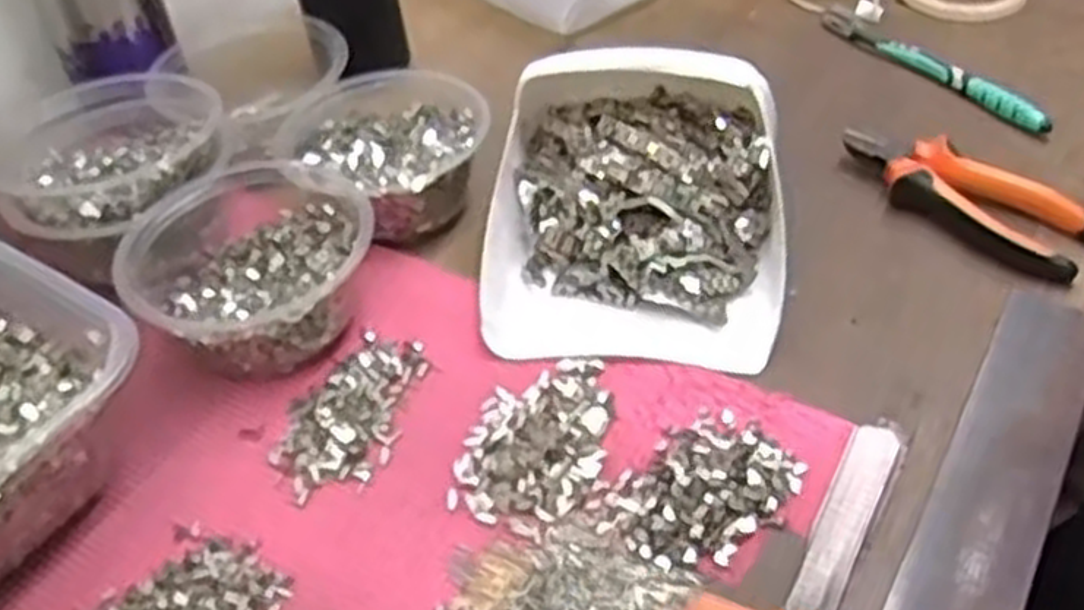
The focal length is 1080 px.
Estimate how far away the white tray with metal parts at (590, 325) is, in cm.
57.0
